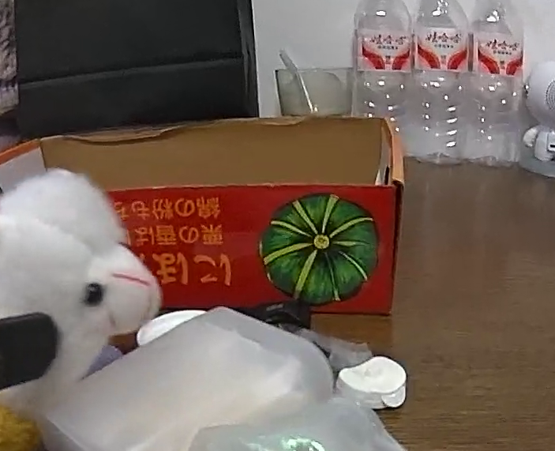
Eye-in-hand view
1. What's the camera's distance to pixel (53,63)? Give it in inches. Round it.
23
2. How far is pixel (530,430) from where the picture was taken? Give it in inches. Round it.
8
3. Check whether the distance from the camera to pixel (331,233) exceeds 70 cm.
nope
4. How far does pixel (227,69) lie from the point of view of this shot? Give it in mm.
567
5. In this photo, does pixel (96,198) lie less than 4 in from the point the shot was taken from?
nope
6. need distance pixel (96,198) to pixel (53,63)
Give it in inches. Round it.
19
